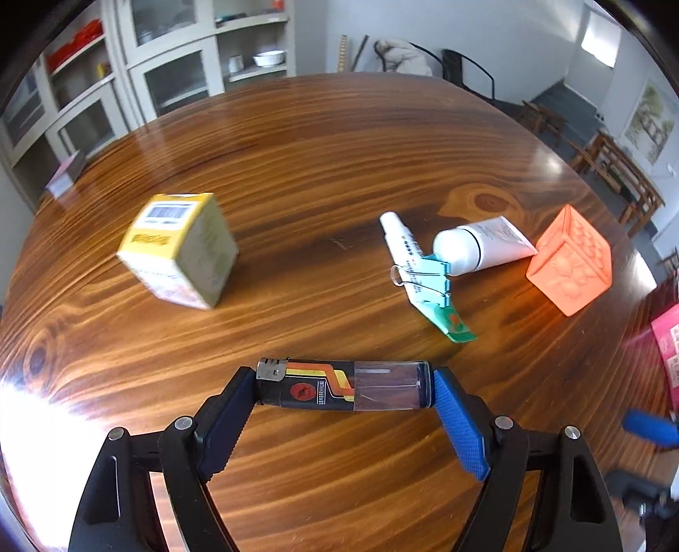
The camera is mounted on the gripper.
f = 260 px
distance from point [210, 432] to the big round wooden counter at [340, 140]?
A: 256 millimeters
B: 1043 millimeters
C: 517 millimeters
D: 2106 millimeters
-> A
Quick one: depth of point [210, 432]?
A: 71 millimeters
B: 112 millimeters
-> A
Tell which is farther away: point [249, 192] or the big round wooden counter at [340, 140].
A: point [249, 192]
B: the big round wooden counter at [340, 140]
-> B
Estimate depth: point [246, 150].
A: 216 millimeters
B: 306 millimeters
C: 432 millimeters
D: 153 millimeters
-> A
Give me the depth of point [191, 278].
A: 230 millimeters
B: 111 millimeters
C: 160 millimeters
-> B
So how far away from us is point [251, 118] in this picture?
A: 256 millimeters
B: 126 millimeters
-> A
